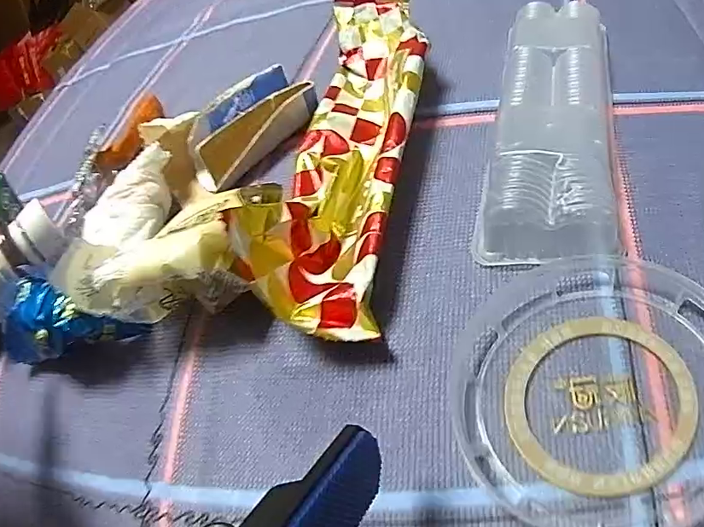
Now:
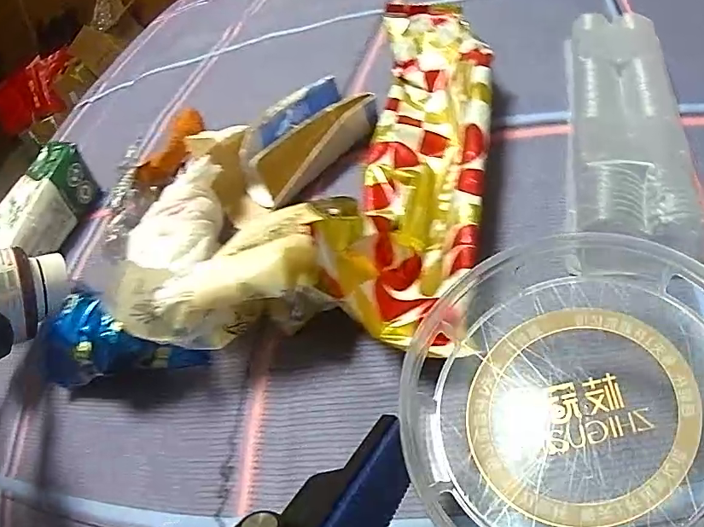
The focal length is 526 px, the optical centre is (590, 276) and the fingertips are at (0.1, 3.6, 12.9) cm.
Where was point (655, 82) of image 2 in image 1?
[587, 71]
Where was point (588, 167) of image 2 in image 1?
[500, 156]
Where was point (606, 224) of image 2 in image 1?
[509, 214]
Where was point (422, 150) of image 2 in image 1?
[354, 138]
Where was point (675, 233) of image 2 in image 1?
[578, 223]
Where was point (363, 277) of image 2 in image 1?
[279, 261]
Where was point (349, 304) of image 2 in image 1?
[259, 287]
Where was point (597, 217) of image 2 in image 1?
[501, 206]
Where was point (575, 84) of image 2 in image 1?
[507, 73]
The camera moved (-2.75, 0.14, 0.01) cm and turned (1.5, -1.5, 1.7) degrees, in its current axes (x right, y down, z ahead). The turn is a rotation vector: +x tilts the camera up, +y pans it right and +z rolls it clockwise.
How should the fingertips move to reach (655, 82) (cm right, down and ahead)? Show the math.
Same point in image 1: (587, 71)
Lens distortion: too large to triangulate
Estimated depth ~ 22.2 cm
Right of the camera ~ 2.9 cm
Down from the camera ~ -8.7 cm
From the fingertips = (right, down, depth) - fingertips = (2.9, -8.7, 22.2) - (0.1, 3.6, 12.9) = (2.8, -12.3, 9.3) cm
Would closing now pinch that exact spot? no
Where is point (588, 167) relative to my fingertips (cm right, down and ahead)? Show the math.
Same point in image 1: (500, 156)
Lens distortion: small
Without the rotation = (500, 156) rotated by (-1.5, 1.5, -1.7) degrees = (511, 173)
Disparity in x = 511 - 588 = -77 px
Pixels from centre = 511 - 590 = -79 px
Depth = (focal length * move right - pixels from centre * move ahead) / disparity = (526 * (-2.75) - (-79) * 0.01) / (-77) = (-1446.5 - (-0.79)) / (-77) = -1445.71 / (-77) = 18.8 cm
Right of the camera = (x - centre x) * depth / focal length = (588 - 590) * 18.8 / 526 = -0.1 cm
Down from the camera = (y - centre y) * depth / focal length = (167 - 276) * 18.8 / 526 = -3.9 cm
From the fingertips = (right, down, depth) - fingertips = (-0.1, -3.9, 18.8) - (0.1, 3.6, 12.9) = (-0.2, -7.5, 5.9) cm
Would closing now pinch that exact spot? no
